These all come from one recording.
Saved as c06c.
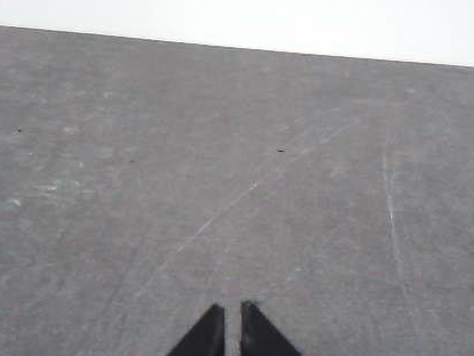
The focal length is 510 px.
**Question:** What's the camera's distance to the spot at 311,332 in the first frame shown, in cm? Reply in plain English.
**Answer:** In camera coordinates, the spot at 311,332 in the first frame shown has a depth of 28.2 centimetres.

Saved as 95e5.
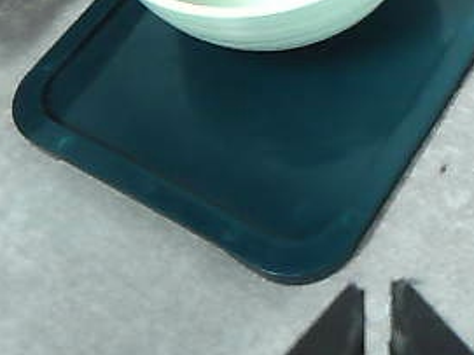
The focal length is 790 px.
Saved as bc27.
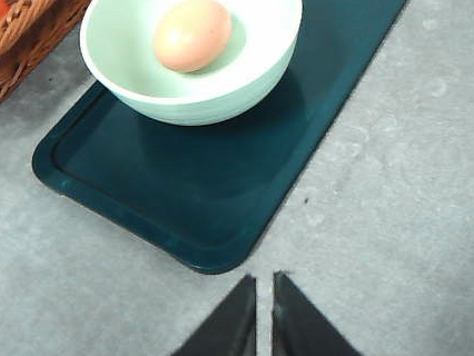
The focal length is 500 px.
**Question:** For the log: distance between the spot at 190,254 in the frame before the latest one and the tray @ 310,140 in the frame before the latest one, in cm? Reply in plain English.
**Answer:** The spot at 190,254 in the frame before the latest one and the tray @ 310,140 in the frame before the latest one sit about 6.2 centimetres from each other.

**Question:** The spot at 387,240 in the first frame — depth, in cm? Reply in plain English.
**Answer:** The range from the camera to the spot at 387,240 in the first frame is 36.3 centimetres.

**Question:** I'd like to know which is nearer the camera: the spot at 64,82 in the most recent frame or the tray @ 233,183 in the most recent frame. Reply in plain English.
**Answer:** Comparing the spot at 64,82 in the most recent frame with the tray @ 233,183 in the most recent frame, the nearer to the camera is the tray @ 233,183 in the most recent frame.

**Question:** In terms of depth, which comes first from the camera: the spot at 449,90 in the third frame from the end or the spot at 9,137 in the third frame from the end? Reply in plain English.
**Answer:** Out of the spot at 449,90 in the third frame from the end and the spot at 9,137 in the third frame from the end, closest to the camera is the spot at 9,137 in the third frame from the end.

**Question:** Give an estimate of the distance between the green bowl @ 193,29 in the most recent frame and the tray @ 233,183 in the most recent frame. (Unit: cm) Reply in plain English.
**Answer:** The Euclidean distance from the green bowl @ 193,29 in the most recent frame to the tray @ 233,183 in the most recent frame measures 10.1 centimetres.

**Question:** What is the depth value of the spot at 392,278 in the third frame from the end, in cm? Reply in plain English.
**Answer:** The spot at 392,278 in the third frame from the end has a depth from the camera of 32.8 centimetres.

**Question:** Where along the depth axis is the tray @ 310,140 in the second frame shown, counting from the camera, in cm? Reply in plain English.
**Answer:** The distance from the camera to the tray @ 310,140 in the second frame shown is 30.9 centimetres.

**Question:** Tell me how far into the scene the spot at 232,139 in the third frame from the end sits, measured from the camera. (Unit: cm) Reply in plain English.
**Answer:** The spot at 232,139 in the third frame from the end is at a depth of 47.3 centimetres.

